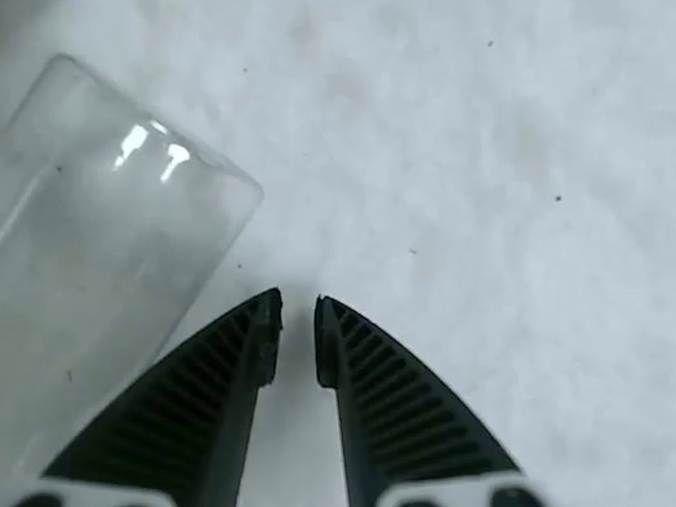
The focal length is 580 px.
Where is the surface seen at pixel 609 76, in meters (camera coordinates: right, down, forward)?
(0.077, -0.050, 0.168)

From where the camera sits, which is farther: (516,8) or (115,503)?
(516,8)

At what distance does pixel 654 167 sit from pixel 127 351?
6.15 inches

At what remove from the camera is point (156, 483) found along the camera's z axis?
3.18 inches

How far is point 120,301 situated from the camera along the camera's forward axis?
5.86 inches

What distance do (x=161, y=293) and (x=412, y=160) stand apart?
0.076 m

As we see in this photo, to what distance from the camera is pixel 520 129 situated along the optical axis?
0.541ft

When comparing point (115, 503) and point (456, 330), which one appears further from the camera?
point (456, 330)

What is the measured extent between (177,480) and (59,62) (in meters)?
0.113

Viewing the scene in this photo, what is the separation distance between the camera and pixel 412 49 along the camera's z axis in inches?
6.27

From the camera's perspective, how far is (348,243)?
0.160 m

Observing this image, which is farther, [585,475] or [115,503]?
[585,475]

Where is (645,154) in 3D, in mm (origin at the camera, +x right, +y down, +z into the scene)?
(89, -29, 170)

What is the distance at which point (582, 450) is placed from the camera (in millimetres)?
173

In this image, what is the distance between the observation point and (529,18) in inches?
6.42

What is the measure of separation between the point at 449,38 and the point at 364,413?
109mm

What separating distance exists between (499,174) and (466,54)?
34 millimetres

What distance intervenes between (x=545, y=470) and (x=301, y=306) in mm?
86

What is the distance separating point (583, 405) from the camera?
0.172 metres

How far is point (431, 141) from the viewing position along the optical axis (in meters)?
0.161

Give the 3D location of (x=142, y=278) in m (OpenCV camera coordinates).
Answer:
(-0.050, 0.006, 0.149)
